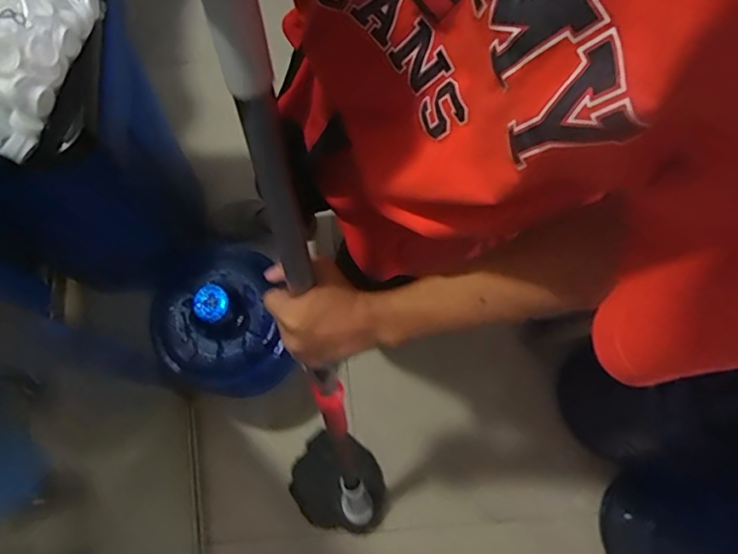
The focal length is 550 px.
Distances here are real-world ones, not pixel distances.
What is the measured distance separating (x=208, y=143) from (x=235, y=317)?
0.77 metres

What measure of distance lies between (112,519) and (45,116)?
0.95m

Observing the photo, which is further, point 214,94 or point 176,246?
point 214,94

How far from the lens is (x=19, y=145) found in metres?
0.51

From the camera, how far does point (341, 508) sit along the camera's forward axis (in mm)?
1196

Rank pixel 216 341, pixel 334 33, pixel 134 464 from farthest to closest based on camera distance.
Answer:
pixel 134 464 > pixel 216 341 > pixel 334 33

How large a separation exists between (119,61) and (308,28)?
43.1cm

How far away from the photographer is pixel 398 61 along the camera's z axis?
0.35m

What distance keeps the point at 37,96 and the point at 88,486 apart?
0.94 m

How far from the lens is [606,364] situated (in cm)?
34.2

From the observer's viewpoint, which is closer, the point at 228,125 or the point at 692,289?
the point at 692,289

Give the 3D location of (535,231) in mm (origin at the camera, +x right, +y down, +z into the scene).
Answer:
(121, -36, 427)

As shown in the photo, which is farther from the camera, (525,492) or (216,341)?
(525,492)

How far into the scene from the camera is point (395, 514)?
1278mm

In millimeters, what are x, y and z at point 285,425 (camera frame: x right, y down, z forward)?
(-195, 328, 1273)

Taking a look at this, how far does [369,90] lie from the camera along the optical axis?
381 millimetres

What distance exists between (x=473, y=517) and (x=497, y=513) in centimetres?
5.7

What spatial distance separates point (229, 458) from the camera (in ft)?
4.02

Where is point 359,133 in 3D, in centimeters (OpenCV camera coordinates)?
(-0.8, -10.8, 40.5)

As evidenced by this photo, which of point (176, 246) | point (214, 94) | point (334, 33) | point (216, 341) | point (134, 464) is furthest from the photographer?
point (214, 94)

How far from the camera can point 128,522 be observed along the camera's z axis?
1177 millimetres

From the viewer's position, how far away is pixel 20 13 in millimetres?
479

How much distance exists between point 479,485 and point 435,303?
0.98m
